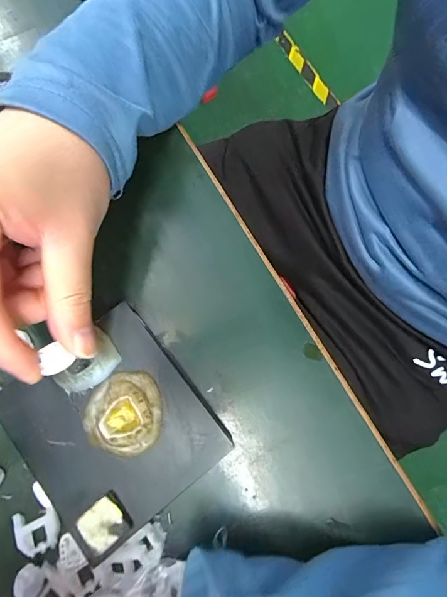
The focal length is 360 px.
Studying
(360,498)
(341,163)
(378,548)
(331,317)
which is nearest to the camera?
(378,548)

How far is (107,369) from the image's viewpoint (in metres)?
0.198

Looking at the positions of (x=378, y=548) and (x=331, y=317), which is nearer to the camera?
(x=378, y=548)

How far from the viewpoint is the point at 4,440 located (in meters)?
0.211

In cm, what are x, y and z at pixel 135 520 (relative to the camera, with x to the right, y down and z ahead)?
(-4.5, 11.4, 18.5)

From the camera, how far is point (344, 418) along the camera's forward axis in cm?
25.6

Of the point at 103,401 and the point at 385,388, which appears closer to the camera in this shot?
the point at 103,401

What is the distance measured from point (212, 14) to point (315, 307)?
33.0 centimetres

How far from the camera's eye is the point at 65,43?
0.607 feet

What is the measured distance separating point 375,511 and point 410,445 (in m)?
0.242

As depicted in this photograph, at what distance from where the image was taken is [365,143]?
352mm

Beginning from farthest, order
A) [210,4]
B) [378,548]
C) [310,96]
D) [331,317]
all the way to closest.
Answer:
1. [310,96]
2. [331,317]
3. [210,4]
4. [378,548]

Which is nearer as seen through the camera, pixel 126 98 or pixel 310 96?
pixel 126 98

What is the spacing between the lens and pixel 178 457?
0.194m

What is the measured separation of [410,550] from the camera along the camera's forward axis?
194mm

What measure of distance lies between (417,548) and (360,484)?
0.040m

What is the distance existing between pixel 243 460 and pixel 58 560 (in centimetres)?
11.2

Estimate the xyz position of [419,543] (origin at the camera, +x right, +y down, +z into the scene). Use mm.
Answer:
(107, 134, 198)

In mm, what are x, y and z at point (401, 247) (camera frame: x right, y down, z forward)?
(163, -47, 331)

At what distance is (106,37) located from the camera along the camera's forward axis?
0.192 metres

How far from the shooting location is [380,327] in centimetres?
44.9

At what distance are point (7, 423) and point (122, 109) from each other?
178 millimetres

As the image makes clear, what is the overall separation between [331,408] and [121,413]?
151 millimetres
